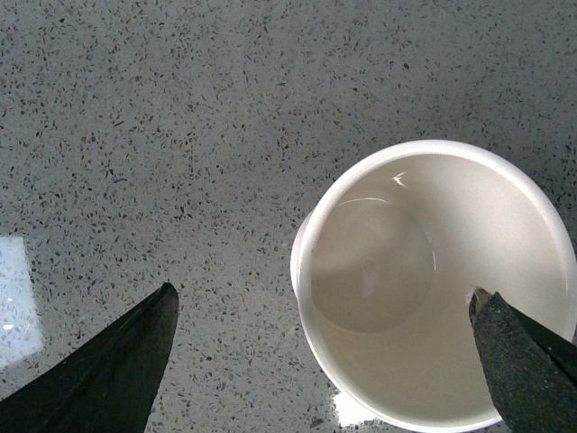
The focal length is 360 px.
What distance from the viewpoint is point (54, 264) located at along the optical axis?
18.5cm

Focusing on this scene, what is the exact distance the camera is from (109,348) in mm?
73

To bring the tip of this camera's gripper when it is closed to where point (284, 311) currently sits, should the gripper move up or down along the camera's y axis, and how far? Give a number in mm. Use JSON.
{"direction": "down", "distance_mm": 26}

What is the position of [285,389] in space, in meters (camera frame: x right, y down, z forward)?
(-0.001, 0.088, 0.188)

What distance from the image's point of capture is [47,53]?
0.195 meters

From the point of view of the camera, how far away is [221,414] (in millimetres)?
185

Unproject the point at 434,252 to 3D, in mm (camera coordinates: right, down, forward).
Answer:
(79, 16, 194)

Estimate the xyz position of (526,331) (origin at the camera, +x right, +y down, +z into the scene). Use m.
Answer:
(0.054, 0.025, 0.080)

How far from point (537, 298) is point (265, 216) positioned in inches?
4.90

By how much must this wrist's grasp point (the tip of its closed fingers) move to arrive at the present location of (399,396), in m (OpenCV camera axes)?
(0.027, 0.035, 0.014)

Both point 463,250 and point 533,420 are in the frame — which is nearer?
point 533,420

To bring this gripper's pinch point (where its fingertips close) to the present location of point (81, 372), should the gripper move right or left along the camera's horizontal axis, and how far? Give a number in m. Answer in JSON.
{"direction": "left", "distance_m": 0.047}

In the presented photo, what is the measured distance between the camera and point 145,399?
0.276 ft

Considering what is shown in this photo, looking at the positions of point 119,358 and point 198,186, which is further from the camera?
point 198,186

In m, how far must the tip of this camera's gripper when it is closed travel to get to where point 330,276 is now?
0.090

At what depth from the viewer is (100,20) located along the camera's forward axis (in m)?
0.199

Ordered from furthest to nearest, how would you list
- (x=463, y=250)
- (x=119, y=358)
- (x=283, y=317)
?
1. (x=283, y=317)
2. (x=463, y=250)
3. (x=119, y=358)

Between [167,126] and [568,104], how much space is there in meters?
0.231

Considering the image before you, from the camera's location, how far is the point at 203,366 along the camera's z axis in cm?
18.6

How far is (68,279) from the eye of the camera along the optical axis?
18.5cm

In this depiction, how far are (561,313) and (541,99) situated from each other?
0.492 feet

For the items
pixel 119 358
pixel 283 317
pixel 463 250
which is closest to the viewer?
pixel 119 358

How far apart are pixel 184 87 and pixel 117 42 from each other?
0.046 meters

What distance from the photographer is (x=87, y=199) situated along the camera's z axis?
188 mm

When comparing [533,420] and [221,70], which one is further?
[221,70]

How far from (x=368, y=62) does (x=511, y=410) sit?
182mm

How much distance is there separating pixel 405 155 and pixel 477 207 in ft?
0.168
